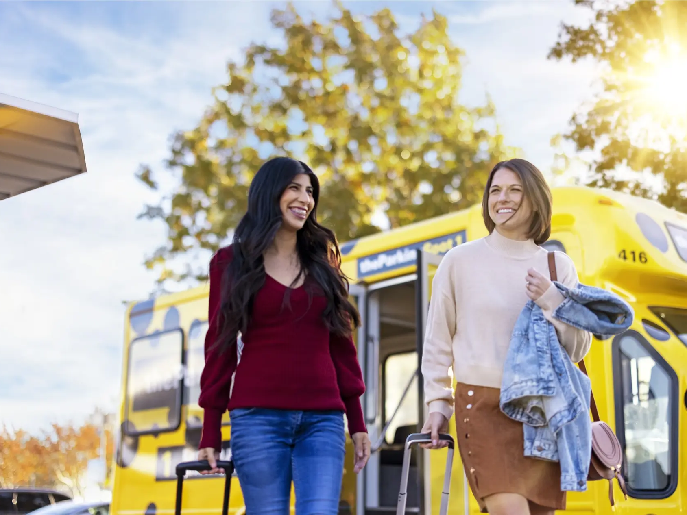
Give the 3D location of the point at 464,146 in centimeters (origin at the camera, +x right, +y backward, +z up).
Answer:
(237, -1800, 218)

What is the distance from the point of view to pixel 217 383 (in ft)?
9.99

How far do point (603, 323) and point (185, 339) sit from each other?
239 inches

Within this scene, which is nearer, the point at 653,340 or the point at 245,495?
the point at 245,495

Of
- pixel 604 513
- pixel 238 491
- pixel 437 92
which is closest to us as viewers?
pixel 604 513

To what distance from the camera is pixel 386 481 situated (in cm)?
833

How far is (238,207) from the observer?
17432 mm

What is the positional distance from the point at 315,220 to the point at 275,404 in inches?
29.8

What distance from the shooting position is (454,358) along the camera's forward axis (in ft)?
10.2

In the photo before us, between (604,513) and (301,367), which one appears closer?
(301,367)

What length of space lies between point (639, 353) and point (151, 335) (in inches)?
201

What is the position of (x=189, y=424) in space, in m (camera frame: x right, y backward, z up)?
(-1.38, -8.27, -1.50)

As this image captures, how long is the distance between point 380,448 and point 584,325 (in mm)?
4724

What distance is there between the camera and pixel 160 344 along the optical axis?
8.91 meters

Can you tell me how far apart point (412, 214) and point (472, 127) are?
9.64 feet

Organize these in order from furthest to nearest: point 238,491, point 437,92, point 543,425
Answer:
point 437,92 → point 238,491 → point 543,425

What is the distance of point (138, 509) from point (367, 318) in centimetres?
337

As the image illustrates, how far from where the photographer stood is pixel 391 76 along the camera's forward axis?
18.6 meters

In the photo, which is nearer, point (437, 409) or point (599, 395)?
point (437, 409)

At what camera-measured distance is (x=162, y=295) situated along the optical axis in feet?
29.6

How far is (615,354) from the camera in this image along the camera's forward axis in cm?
556

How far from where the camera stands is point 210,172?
1807 centimetres

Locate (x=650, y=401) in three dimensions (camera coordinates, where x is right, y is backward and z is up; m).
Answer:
(1.84, -5.49, -0.86)
